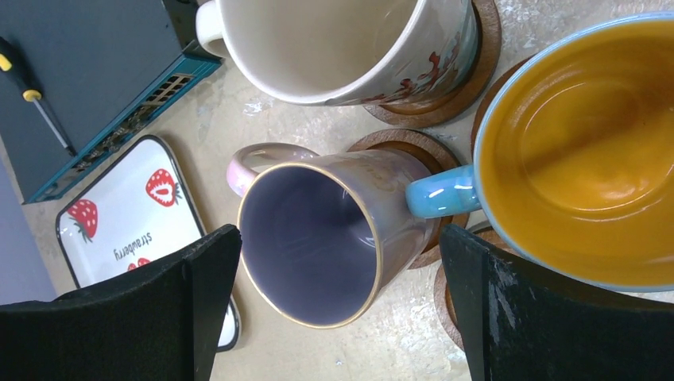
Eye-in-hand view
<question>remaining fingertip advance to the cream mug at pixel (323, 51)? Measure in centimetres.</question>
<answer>Estimated 10 centimeters.</answer>
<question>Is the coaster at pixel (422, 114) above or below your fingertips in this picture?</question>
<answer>The coaster at pixel (422, 114) appears above the fingertips in the picture.</answer>
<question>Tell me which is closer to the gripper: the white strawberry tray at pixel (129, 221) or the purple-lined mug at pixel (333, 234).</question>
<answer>The purple-lined mug sits closer.</answer>
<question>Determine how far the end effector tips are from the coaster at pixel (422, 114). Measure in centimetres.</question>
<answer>13 centimeters, roughly.</answer>
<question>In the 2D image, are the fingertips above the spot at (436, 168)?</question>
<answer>No.</answer>
